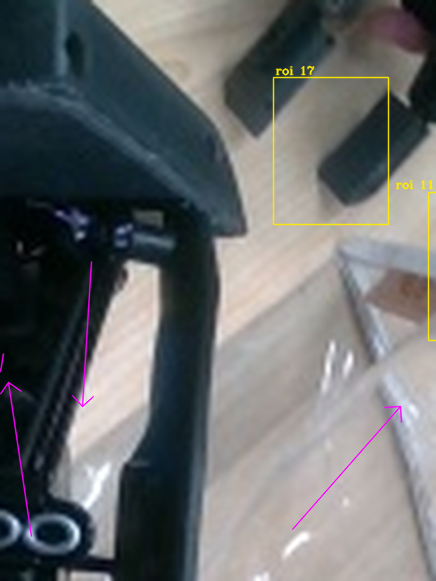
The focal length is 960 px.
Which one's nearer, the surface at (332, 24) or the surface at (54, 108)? It's the surface at (54, 108).
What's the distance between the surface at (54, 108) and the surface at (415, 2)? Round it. Approximately 32 cm.
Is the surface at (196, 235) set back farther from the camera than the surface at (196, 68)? no
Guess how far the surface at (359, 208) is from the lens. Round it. The camera is 40 cm from the surface at (359, 208).
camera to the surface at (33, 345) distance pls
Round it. Around 9 cm.
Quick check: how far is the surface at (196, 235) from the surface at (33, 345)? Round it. Roughly 2 cm in a straight line.
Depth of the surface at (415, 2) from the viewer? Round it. Roughly 37 cm.
